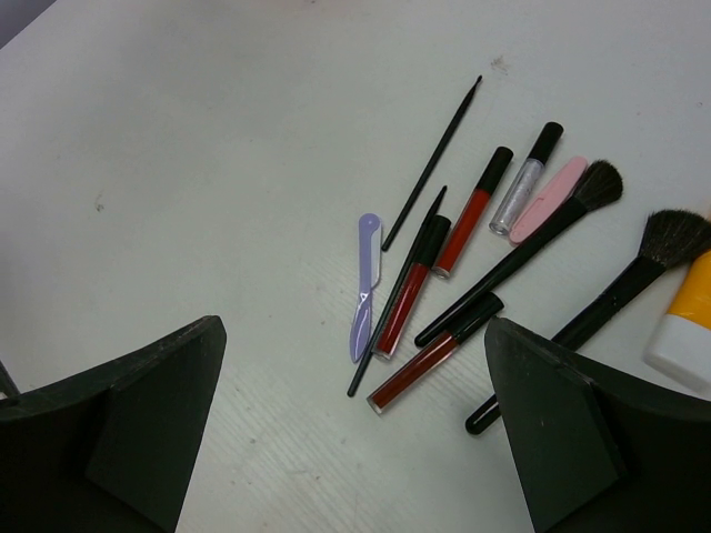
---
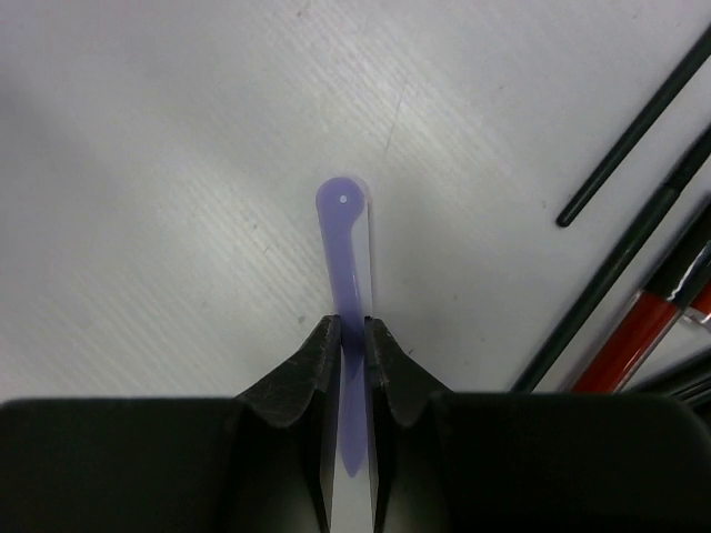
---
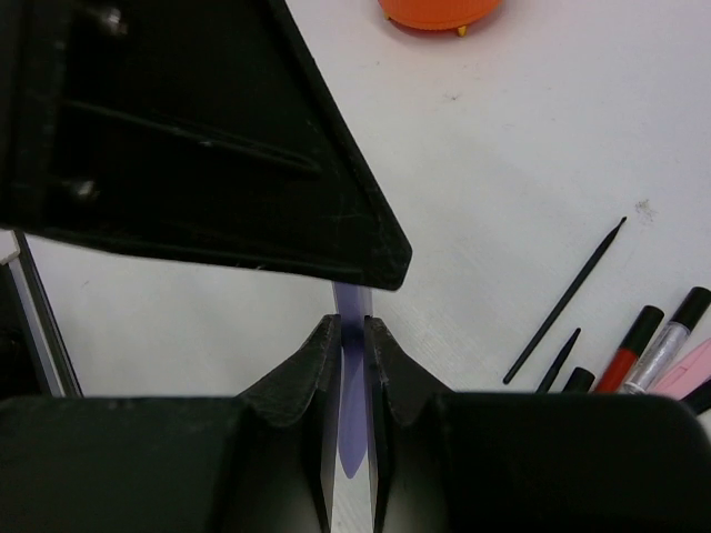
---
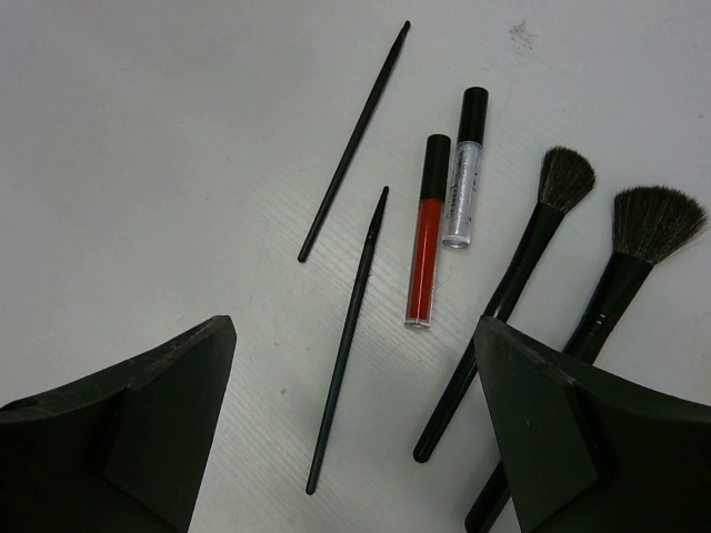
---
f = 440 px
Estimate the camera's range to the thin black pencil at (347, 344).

0.221 meters

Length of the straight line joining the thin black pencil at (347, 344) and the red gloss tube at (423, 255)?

0.059 meters

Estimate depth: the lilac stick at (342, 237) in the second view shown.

0.148 meters

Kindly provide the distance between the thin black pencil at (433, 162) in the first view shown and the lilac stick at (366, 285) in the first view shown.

0.105 meters

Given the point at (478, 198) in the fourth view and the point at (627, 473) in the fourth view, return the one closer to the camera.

the point at (627, 473) in the fourth view

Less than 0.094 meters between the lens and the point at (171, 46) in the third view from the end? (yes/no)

no

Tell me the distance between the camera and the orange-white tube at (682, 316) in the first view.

0.241 meters

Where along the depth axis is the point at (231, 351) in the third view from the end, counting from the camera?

0.159 meters

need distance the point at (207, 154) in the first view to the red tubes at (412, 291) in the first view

0.215 meters

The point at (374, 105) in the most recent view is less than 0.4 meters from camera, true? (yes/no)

yes

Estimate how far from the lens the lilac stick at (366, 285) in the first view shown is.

0.298 meters

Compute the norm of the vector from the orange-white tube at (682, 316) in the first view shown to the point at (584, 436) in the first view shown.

0.211 meters

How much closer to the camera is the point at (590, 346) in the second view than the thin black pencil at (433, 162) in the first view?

0.175 meters

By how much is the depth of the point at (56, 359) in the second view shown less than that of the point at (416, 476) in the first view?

0.087 meters

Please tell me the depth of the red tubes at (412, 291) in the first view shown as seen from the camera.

0.284 meters

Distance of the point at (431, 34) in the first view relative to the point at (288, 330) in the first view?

0.274 meters

